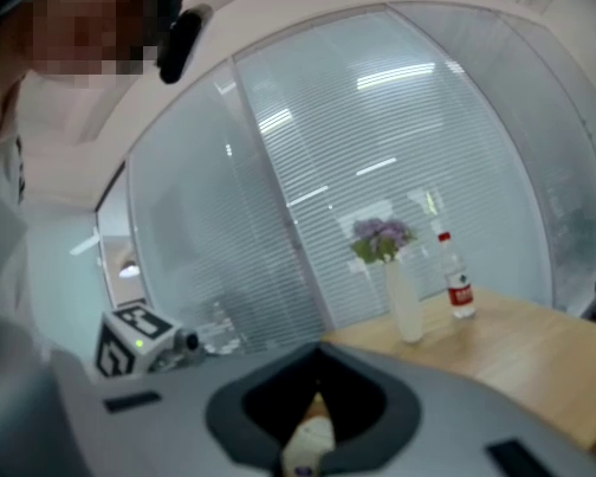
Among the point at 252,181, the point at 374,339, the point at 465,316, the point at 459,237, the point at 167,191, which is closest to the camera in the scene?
the point at 465,316

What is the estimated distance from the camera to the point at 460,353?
0.722ft

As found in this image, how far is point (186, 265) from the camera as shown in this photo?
0.857 meters

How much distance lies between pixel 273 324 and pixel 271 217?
45.1 cm

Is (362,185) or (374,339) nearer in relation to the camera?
(374,339)

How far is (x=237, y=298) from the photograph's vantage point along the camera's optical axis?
29.96 inches

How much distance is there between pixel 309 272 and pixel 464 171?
2.396 feet

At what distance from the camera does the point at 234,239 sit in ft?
2.528

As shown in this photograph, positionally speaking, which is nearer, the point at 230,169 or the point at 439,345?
the point at 439,345

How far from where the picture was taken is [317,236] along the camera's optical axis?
666 mm

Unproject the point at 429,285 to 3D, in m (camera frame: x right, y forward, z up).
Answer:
(0.482, 0.538, -0.166)

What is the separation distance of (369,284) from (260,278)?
0.436 meters

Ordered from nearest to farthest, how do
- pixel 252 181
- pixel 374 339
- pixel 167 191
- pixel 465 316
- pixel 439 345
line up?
1. pixel 439 345
2. pixel 465 316
3. pixel 374 339
4. pixel 252 181
5. pixel 167 191

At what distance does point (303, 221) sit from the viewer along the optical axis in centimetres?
68.4

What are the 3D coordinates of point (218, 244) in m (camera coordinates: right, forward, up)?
(-0.367, 0.796, -0.023)

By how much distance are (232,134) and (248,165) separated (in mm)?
214

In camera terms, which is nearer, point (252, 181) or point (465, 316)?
point (465, 316)

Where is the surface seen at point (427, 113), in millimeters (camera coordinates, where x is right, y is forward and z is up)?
(511, 552, 534)

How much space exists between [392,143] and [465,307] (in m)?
0.609

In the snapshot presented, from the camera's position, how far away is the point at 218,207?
0.803m

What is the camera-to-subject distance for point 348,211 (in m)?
0.638

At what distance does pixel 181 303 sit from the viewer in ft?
2.856

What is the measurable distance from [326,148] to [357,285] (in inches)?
21.44
